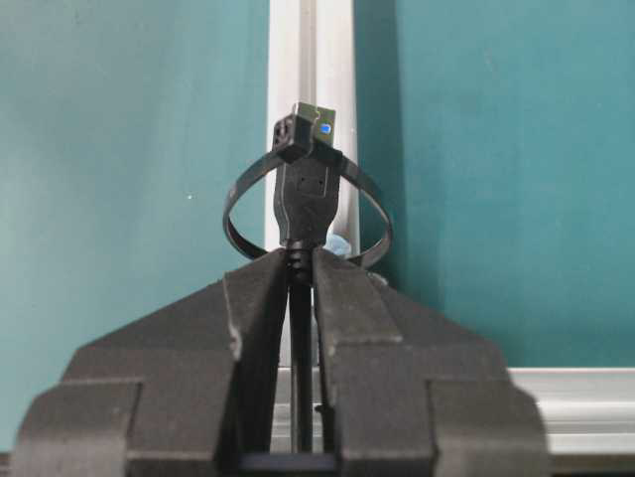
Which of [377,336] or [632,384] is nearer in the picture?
[377,336]

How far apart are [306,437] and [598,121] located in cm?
17.2

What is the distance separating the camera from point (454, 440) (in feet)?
0.214

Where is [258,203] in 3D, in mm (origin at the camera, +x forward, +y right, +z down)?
(231, -20, -16)

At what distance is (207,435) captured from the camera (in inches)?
2.57

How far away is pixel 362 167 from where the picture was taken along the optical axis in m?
0.237

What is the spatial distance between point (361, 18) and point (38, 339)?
0.563ft

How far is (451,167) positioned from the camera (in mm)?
239

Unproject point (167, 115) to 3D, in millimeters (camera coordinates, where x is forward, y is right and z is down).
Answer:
(242, -55, -49)

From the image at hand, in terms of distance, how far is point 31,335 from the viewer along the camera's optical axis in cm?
21.3

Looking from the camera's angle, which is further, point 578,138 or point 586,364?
point 578,138

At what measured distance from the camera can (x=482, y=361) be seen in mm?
77

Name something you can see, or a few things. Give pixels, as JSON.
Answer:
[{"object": "thin black wire", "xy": [306, 204]}]

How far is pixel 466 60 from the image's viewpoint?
0.255m

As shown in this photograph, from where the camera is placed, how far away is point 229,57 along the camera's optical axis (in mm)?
252

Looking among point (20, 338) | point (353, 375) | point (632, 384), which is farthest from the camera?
point (20, 338)

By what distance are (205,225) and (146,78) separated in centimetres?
6.6

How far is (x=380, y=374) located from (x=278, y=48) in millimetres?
175
